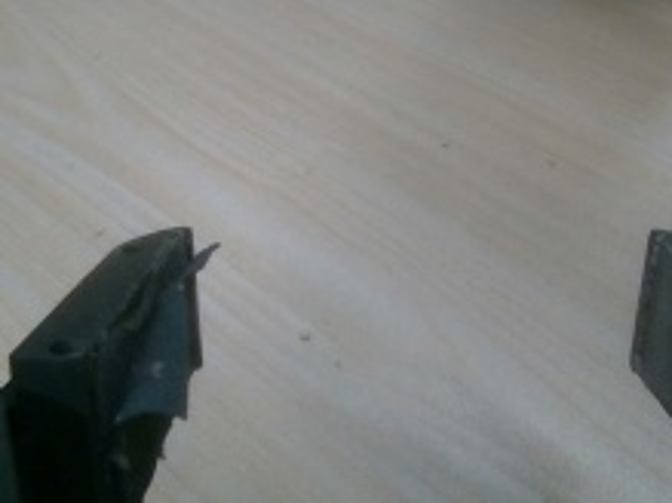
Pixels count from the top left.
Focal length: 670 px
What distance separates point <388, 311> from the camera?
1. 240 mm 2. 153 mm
2.

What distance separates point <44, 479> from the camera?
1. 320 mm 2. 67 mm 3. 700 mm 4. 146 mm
2.

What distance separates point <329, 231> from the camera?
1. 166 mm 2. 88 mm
1.

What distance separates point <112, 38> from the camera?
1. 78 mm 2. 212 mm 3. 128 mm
2.

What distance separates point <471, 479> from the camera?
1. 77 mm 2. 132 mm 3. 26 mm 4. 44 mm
2.

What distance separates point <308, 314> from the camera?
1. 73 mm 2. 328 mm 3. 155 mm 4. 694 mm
3.

